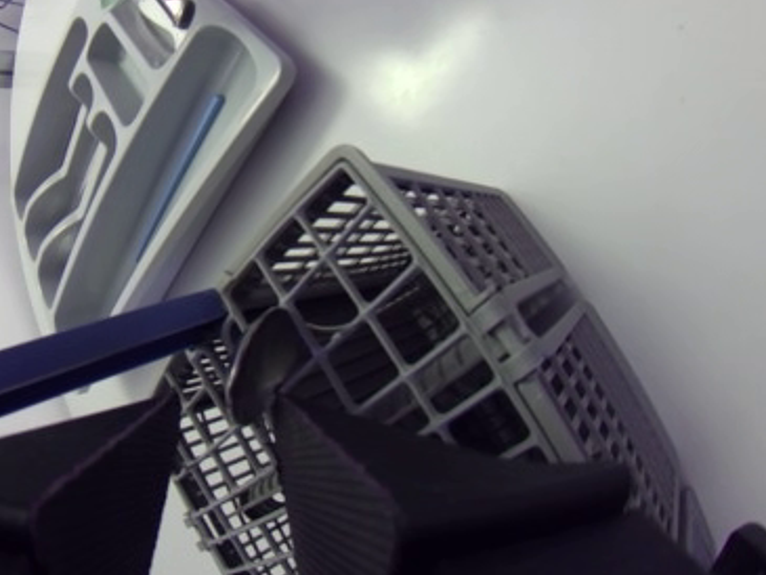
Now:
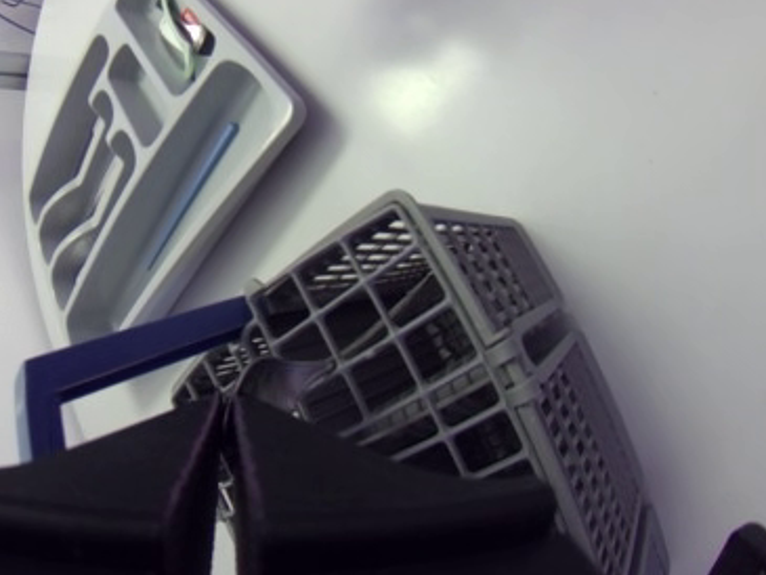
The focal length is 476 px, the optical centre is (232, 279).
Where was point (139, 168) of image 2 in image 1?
[120, 150]
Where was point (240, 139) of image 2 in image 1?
[225, 111]
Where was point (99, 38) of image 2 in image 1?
[78, 21]
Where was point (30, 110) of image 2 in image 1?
[15, 104]
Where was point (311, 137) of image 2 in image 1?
[302, 102]
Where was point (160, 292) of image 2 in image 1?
[145, 284]
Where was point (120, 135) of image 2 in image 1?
[101, 117]
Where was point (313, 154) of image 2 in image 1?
[304, 122]
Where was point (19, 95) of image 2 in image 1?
[7, 92]
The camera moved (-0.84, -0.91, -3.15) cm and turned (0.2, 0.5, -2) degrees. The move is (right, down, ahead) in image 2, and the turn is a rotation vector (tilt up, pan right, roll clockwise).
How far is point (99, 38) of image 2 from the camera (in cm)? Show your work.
Match in image 1: (78, 21)
Lens distortion: too large to triangulate
Estimated depth: about 43.6 cm
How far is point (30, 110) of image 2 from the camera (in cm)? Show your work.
Match in image 1: (15, 104)
Lens distortion: too large to triangulate
Estimated depth: about 74.8 cm
